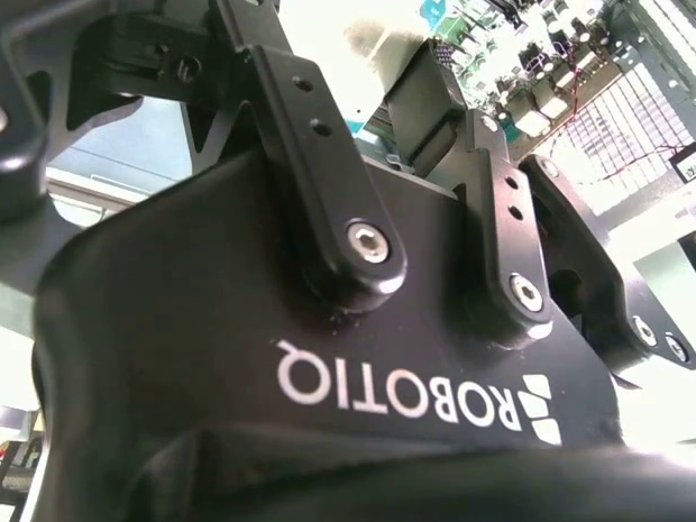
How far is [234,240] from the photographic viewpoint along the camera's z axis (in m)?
0.072

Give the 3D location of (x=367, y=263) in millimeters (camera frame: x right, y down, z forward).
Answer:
(3, 0, 71)

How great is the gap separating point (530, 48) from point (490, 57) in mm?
28

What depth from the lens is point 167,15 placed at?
10.9cm

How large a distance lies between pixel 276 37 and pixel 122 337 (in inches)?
3.20

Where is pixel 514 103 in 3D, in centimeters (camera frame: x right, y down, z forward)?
(13.1, -12.4, 34.8)

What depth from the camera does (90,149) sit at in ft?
0.746

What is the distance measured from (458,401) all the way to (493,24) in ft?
0.988

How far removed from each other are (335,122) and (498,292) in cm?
4.6

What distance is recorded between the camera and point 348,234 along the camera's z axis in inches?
2.87

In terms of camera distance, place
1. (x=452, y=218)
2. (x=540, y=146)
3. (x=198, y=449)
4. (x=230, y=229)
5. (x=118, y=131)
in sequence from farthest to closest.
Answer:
(x=540, y=146), (x=118, y=131), (x=452, y=218), (x=230, y=229), (x=198, y=449)

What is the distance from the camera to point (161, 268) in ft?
0.213

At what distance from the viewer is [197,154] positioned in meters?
0.131

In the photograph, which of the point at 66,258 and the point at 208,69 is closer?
the point at 66,258

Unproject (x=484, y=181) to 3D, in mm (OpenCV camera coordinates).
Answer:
(32, -19, 106)

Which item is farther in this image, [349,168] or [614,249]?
[614,249]

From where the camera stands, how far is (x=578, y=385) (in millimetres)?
89

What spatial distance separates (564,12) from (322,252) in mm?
314

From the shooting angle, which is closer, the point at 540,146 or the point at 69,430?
the point at 69,430

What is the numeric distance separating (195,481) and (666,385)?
0.114 m

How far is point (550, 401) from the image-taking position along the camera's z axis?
8.3 cm

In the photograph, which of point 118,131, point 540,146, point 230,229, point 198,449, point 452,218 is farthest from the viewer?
point 540,146

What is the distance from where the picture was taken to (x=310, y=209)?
7.4 cm
